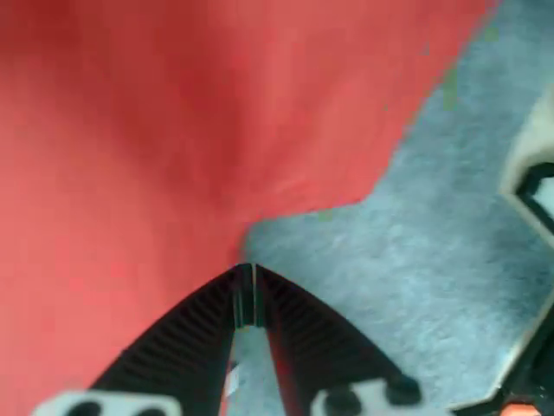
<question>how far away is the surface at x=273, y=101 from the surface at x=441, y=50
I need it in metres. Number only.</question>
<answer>0.061</answer>
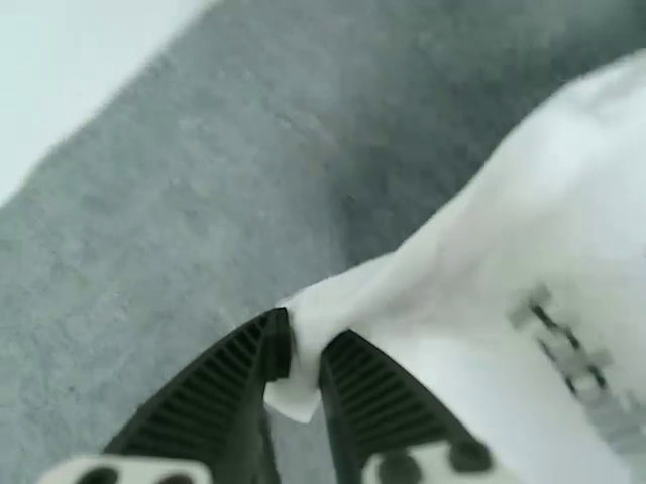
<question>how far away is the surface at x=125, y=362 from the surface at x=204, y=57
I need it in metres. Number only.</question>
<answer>0.167</answer>
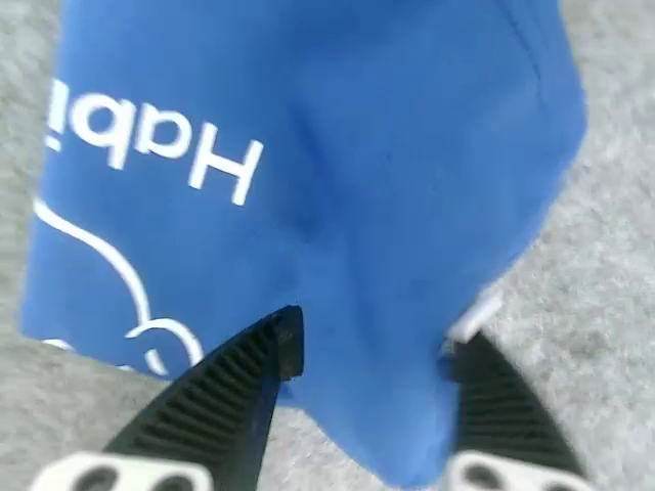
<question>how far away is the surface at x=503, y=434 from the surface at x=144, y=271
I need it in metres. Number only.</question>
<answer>0.114</answer>
